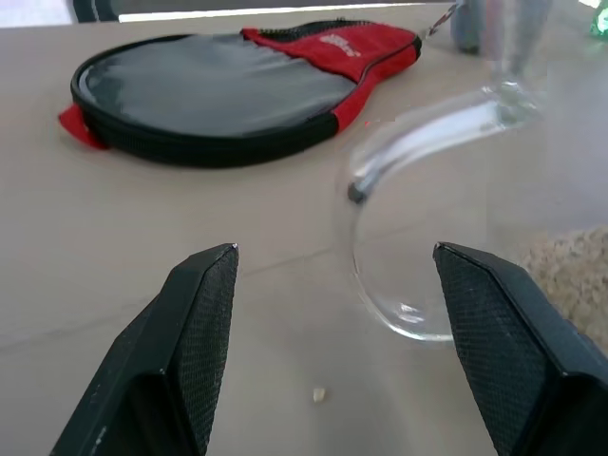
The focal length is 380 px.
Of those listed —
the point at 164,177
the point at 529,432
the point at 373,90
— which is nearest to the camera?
the point at 529,432

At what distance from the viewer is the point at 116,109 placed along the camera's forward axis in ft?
0.64

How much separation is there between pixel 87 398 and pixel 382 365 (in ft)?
0.25

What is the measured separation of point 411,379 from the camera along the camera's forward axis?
10.2 centimetres

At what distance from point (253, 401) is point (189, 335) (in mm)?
44

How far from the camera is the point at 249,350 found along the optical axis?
0.11 m

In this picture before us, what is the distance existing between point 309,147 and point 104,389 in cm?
17.4

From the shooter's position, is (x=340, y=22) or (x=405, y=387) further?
(x=340, y=22)

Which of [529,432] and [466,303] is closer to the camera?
[529,432]

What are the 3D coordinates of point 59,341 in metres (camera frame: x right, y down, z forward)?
(-0.074, 0.034, 0.113)

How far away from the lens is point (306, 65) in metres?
0.27

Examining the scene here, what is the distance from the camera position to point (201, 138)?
0.19 m

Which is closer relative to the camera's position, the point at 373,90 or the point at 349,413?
the point at 349,413

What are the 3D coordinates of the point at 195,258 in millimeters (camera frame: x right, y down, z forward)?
(-25, 7, 87)

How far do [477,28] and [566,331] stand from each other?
38.1cm

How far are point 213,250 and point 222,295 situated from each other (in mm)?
15

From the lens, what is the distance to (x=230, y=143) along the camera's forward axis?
0.623ft

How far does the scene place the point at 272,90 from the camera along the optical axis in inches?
9.41

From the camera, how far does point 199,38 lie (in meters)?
0.30

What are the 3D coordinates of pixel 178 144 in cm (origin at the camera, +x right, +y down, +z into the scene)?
(-6.3, -4.2, 18.7)

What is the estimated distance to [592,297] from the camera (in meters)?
0.11

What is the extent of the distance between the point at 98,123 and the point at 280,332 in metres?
0.15

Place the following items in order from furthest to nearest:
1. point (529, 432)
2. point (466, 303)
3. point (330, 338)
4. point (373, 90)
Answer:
point (373, 90) > point (330, 338) > point (466, 303) > point (529, 432)
